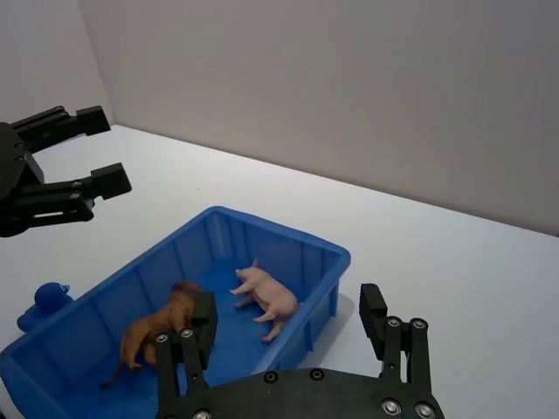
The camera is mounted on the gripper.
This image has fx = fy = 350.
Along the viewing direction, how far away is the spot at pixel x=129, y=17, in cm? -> about 68.2 cm
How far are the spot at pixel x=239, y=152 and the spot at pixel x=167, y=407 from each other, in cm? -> about 61.3 cm
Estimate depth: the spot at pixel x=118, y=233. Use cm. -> about 49.9 cm
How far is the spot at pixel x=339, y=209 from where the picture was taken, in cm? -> about 51.0 cm
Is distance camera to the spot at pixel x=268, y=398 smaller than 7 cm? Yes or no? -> no
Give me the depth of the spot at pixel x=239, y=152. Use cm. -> about 68.9 cm
